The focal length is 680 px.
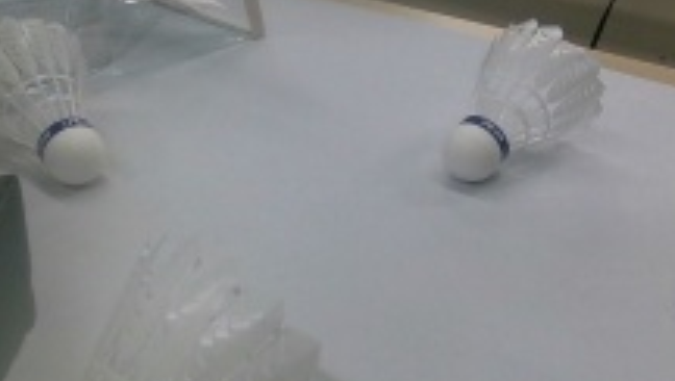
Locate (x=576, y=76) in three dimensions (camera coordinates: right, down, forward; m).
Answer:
(0.108, -0.052, 0.311)

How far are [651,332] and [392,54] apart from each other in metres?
0.267

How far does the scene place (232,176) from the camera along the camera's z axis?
29.9cm

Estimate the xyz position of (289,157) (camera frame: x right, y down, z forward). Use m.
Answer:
(-0.023, -0.016, 0.317)

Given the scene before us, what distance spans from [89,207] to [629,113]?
287mm

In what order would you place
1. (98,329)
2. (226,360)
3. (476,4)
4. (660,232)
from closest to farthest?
1. (226,360)
2. (98,329)
3. (660,232)
4. (476,4)

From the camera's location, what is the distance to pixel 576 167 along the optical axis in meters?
0.324

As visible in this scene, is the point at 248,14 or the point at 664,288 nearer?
the point at 664,288

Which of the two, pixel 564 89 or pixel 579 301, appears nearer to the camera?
pixel 579 301

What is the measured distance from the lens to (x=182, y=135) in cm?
33.1

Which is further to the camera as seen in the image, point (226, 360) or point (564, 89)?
point (564, 89)

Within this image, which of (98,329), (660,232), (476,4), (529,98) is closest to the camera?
(98,329)

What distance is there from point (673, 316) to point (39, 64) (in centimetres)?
26.9

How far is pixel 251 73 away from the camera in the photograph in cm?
40.7

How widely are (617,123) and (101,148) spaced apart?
26.6 cm

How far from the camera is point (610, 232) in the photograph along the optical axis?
0.906ft

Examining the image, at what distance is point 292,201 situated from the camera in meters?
0.285

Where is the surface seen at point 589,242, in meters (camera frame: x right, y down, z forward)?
(0.097, 0.019, 0.269)

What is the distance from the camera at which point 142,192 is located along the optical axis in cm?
28.4

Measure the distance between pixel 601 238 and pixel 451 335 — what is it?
0.090m

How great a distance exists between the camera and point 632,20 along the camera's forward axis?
139.8 centimetres

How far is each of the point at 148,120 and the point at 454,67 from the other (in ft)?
0.647

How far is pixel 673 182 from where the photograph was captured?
31.5 centimetres
